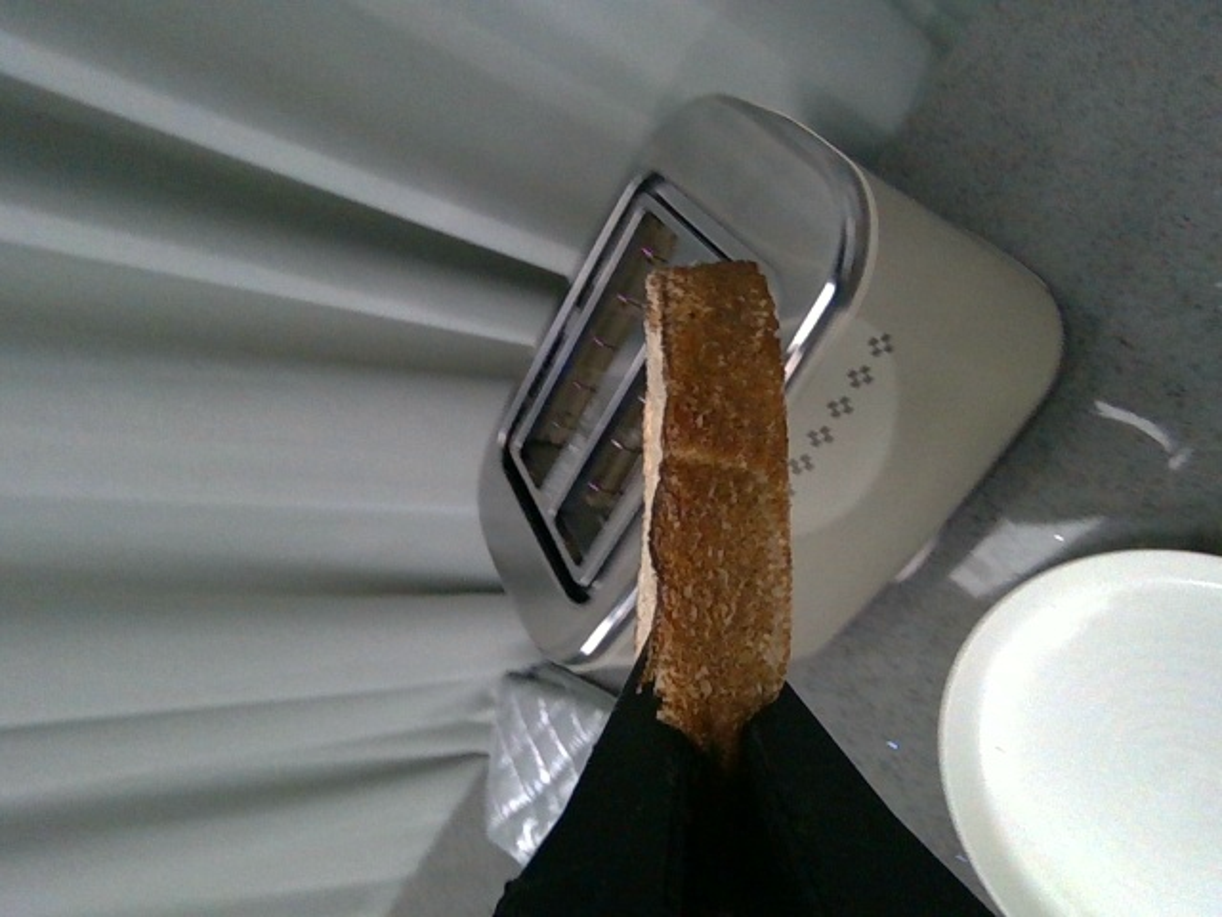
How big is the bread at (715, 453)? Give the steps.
Physical size ~ 5.5 cm
Edges: (715, 264), (715, 753)
Size in the image = 753 - 264 = 489 px
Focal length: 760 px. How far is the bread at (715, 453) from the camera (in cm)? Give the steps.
Depth = focal length * physical size / size in the image = 760 * 5.5 / 489 = 8.5 cm
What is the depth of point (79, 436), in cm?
36.8
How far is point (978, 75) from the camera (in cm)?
41.8
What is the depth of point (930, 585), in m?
0.401
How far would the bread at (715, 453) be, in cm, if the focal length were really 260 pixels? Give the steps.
Depth = focal length * physical size / size in the image = 260 * 5.5 / 489 = 2.9 cm
